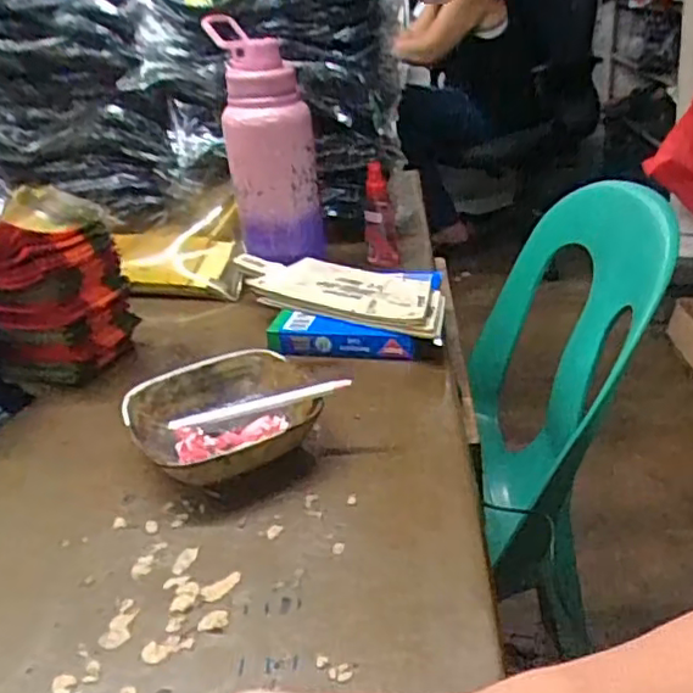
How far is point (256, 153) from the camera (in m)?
0.704
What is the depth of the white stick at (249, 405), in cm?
53.0
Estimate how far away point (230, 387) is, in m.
0.509
